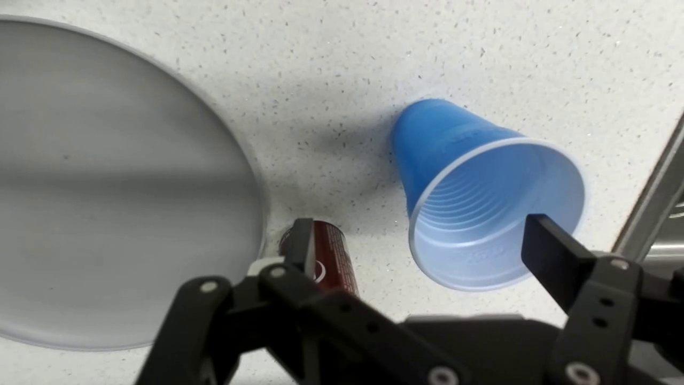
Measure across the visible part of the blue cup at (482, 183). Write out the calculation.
True size ≈ 8.7 cm
Edges: (441, 284), (505, 128)
Size in the image = √((505 - 441)² + (284 - 128)²) = 169 px
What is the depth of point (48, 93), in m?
0.24
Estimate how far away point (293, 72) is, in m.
0.26
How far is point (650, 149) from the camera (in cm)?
33.5
